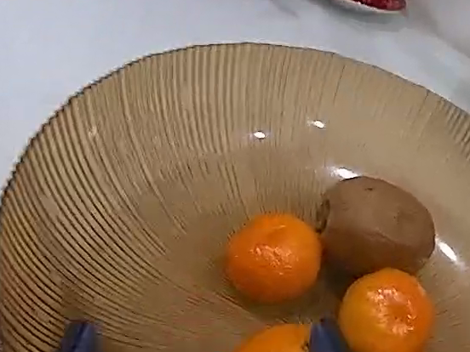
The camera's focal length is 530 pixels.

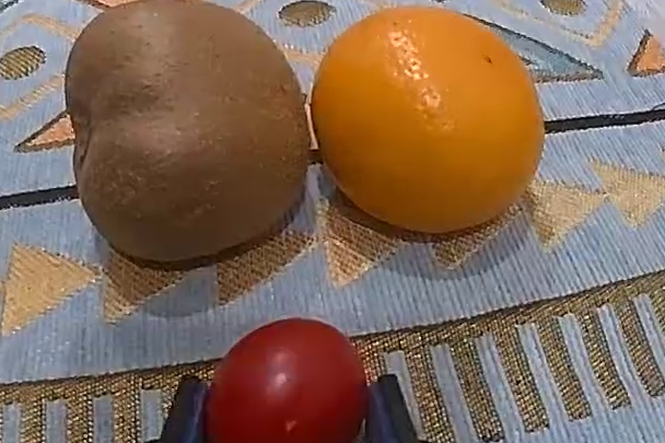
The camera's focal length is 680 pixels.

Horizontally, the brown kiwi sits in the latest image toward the left.
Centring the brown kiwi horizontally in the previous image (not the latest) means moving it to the left.
